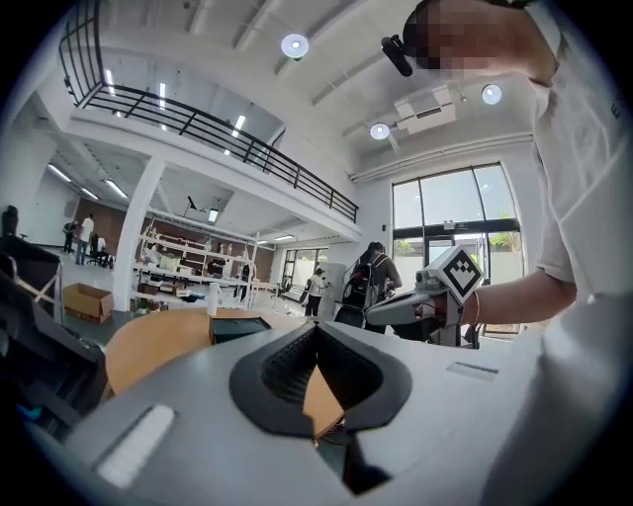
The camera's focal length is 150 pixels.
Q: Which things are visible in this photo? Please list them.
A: People, a cardboard box, a round wooden surface, shelves, a railing, a pillar, large windows, ceiling lights, a backpack and a device with a black-and-white marker.
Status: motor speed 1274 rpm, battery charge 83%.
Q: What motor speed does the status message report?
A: 1274 rpm.
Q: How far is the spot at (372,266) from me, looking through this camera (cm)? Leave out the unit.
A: 132
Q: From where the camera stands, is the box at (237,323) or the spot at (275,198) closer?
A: box at (237,323)
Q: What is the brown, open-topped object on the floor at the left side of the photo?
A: A cardboard box.
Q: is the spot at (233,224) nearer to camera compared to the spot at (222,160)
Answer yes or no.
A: No.
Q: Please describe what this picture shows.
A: The picture shows a fisheye view from a gripper inside a bright, high-ceilinged workspace with a railed upper level, where a person in a white shirt stands close by on the right and several other people are in the background.
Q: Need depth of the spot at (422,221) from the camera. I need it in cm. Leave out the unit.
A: 370
